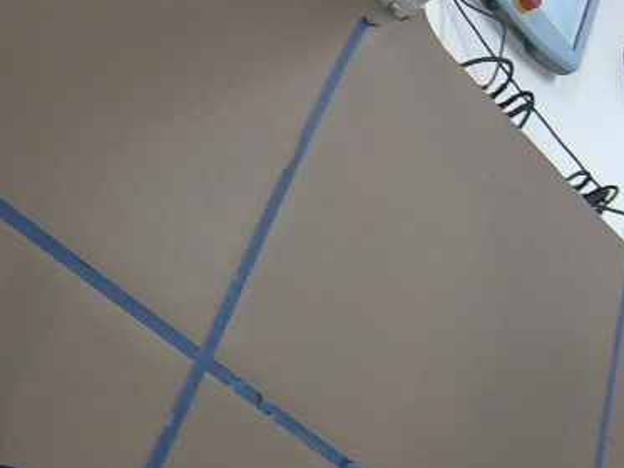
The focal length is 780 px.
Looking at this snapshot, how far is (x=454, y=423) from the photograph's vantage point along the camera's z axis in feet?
2.028

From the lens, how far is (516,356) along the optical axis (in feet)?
2.266

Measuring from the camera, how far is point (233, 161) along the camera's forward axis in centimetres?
54.1

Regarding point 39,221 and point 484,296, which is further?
point 484,296

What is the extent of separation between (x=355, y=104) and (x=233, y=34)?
0.403 feet

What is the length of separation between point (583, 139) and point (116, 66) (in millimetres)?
738

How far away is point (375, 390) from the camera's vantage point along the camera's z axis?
0.572 m

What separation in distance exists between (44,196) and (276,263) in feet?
0.561

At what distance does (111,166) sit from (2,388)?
0.498ft

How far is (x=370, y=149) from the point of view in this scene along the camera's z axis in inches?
25.15

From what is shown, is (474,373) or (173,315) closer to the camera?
(173,315)

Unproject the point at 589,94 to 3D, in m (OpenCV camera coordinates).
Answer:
(0.379, -0.192, 1.108)

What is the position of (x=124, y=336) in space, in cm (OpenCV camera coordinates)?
(-11.1, 6.1, 45.2)

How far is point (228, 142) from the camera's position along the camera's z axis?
1.781 feet

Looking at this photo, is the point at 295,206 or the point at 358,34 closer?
the point at 295,206

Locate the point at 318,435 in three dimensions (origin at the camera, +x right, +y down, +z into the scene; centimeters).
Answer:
(0.4, 13.6, 52.8)

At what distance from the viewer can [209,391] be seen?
48.0 cm

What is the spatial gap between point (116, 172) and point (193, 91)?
92mm

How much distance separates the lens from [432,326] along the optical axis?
2.071ft

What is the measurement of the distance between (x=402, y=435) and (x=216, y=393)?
0.541 ft

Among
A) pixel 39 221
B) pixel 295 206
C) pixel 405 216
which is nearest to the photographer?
pixel 39 221

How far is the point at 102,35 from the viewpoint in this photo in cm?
49.6

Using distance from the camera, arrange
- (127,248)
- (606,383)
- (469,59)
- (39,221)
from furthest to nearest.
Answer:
(469,59) > (606,383) > (127,248) > (39,221)
